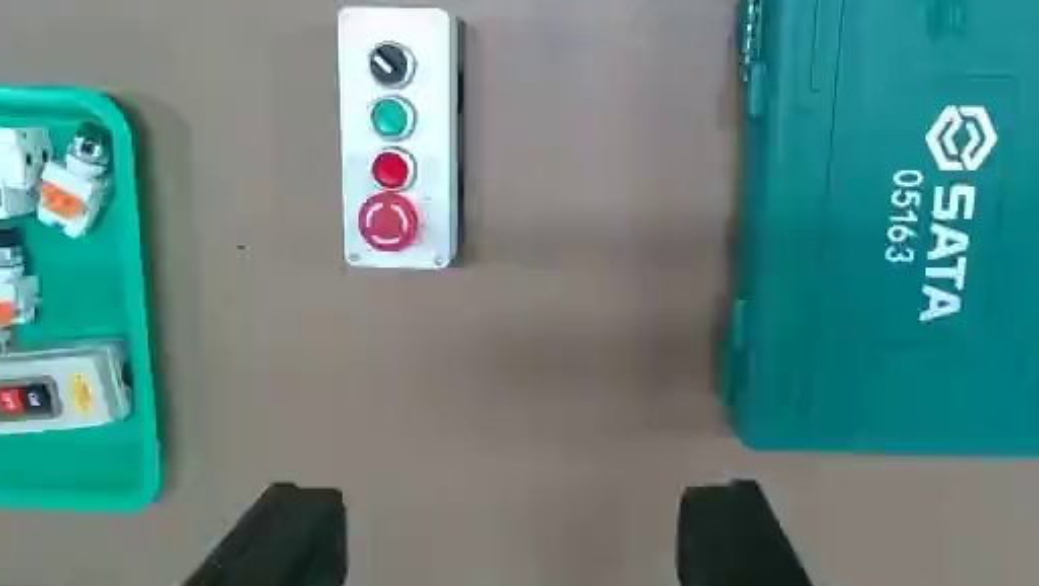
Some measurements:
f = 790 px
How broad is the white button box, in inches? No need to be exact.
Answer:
About 3 inches.
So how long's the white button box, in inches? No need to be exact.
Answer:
About 7 inches.
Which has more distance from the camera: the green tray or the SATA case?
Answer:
The green tray.
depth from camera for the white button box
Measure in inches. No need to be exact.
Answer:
About 20 inches.
